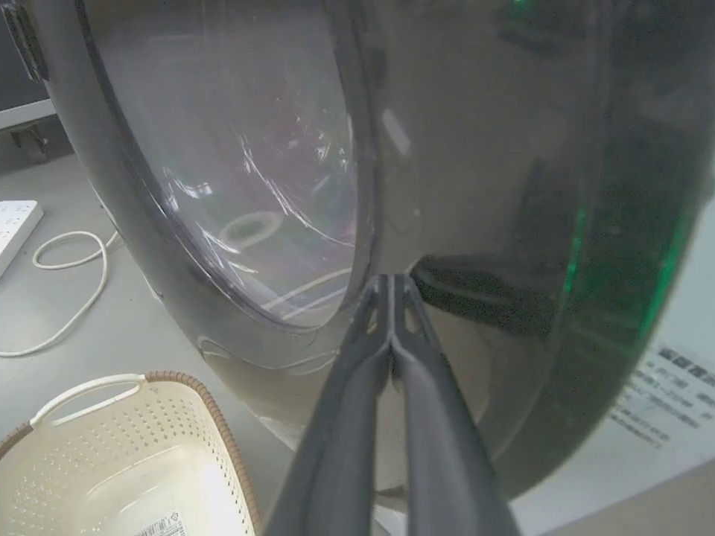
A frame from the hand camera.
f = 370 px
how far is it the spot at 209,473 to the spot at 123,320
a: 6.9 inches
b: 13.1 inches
b
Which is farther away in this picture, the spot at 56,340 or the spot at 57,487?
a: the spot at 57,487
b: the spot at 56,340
b
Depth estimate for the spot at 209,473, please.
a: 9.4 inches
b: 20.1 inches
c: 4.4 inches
b
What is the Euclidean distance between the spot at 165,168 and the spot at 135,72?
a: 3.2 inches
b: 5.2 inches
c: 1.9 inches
a
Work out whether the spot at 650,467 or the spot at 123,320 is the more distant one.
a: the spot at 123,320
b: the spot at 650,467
a
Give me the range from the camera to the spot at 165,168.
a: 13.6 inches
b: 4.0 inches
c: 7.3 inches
a
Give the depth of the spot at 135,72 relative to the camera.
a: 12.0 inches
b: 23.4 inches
a
